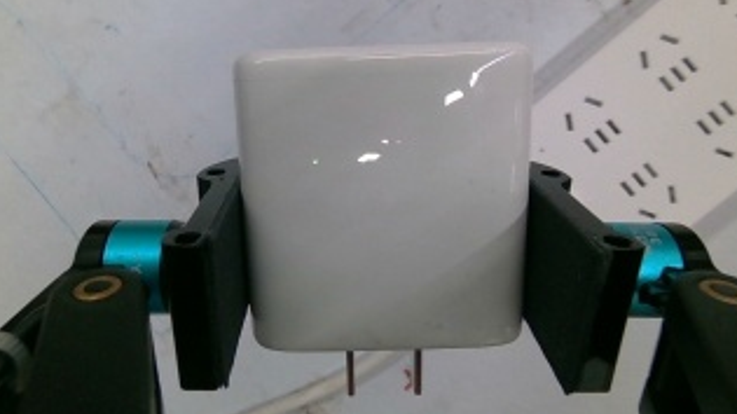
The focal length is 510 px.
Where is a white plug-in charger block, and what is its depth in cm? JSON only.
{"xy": [384, 127], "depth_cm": 8.5}
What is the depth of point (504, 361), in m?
0.260
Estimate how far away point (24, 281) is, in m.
0.276
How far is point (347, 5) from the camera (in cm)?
26.4
